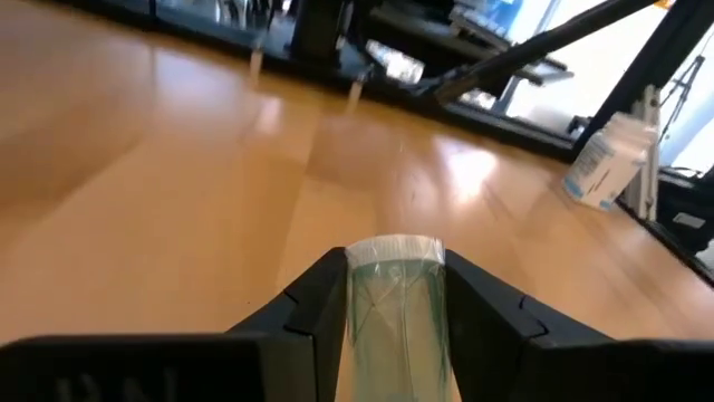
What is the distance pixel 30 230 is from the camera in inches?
5.26

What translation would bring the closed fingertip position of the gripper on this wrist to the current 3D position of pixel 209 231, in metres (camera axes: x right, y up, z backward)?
(-0.078, 0.007, -0.053)

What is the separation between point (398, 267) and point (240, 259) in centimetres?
9.1

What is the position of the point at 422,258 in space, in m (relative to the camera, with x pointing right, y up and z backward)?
(0.015, -0.013, -0.089)

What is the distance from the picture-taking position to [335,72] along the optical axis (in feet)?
1.252

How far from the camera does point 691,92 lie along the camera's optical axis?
8.717 feet

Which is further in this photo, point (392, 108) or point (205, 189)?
point (392, 108)

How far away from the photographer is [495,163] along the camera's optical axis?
369 millimetres

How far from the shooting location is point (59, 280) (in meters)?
0.121

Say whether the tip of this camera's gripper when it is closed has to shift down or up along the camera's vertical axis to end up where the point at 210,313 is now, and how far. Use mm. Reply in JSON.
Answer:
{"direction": "down", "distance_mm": 20}

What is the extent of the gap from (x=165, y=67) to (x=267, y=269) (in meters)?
0.245

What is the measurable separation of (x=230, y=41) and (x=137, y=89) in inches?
5.77

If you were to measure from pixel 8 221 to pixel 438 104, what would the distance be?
377 mm

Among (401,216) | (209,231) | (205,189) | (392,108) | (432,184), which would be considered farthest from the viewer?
(392,108)

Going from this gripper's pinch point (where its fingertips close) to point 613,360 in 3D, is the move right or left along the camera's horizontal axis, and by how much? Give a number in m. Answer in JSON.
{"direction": "right", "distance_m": 0.017}

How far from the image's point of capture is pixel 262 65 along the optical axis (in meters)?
0.374

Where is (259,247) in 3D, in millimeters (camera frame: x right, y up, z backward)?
(-46, -20, -164)

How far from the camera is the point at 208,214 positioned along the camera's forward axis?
6.74 inches

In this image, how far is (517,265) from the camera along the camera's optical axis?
0.720 feet

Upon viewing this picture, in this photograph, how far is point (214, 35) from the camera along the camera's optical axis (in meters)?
0.371

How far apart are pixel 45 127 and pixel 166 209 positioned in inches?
3.50

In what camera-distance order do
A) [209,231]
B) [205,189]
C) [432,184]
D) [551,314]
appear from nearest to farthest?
1. [551,314]
2. [209,231]
3. [205,189]
4. [432,184]

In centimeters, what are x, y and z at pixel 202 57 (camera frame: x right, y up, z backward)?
(-15.7, 14.5, -35.6)

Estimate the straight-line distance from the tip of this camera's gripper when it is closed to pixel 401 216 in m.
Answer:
0.117

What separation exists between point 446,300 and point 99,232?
0.448 ft

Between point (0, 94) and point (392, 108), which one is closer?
point (0, 94)

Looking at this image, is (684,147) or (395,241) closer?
(395,241)
